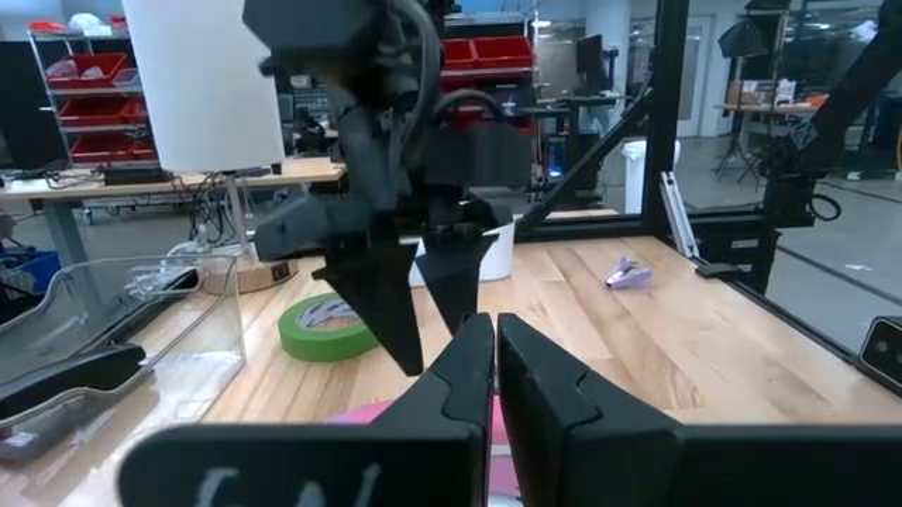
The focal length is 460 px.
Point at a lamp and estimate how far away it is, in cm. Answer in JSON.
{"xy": [202, 54], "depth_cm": 52.8}
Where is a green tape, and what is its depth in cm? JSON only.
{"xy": [324, 345], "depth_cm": 44.9}
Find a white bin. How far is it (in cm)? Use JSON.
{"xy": [634, 148], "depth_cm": 80.2}
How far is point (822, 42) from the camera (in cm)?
409.9
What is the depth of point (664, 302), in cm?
54.2
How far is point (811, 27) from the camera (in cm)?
414.0
